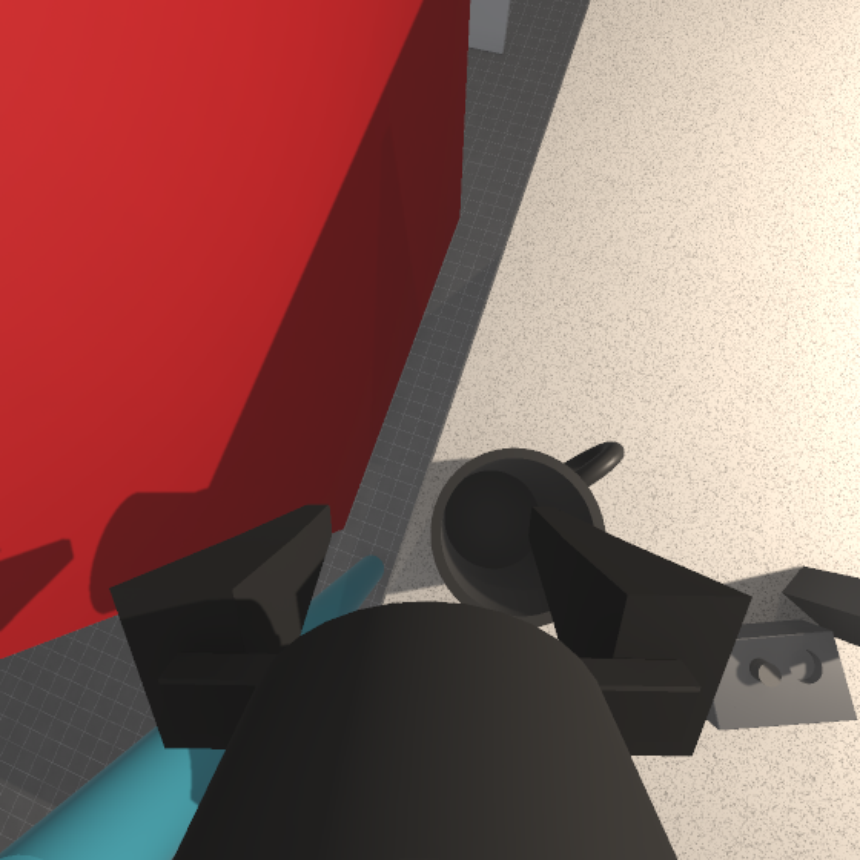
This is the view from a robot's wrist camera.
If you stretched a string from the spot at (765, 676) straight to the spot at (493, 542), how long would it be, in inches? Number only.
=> 6.6
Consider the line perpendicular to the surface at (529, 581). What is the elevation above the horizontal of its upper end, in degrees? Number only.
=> 1
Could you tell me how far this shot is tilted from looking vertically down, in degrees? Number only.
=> 10
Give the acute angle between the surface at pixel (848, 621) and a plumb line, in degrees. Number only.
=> 1
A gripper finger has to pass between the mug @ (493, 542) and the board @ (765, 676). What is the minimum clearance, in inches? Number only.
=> 4.0
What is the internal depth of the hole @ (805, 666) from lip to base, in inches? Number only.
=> 0.2
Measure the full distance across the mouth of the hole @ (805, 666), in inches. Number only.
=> 0.7
